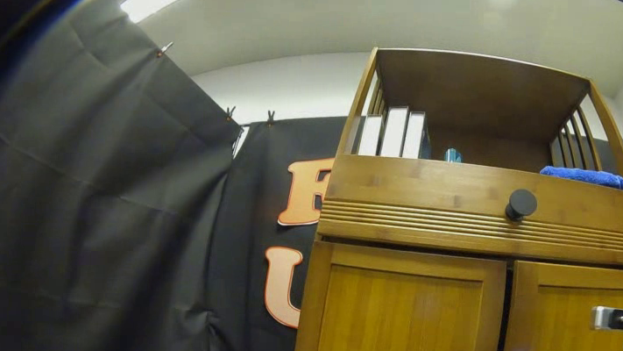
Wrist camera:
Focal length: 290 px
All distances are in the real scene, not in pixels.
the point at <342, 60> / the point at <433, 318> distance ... 2496 mm
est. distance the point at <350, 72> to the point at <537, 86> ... 1824 mm
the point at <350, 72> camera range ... 2241 mm
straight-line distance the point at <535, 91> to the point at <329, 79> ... 1844 mm
